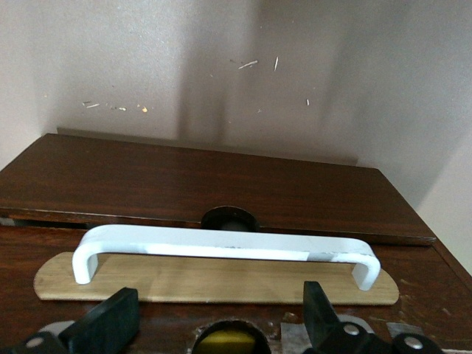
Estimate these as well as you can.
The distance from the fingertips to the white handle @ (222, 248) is 0.036 metres.
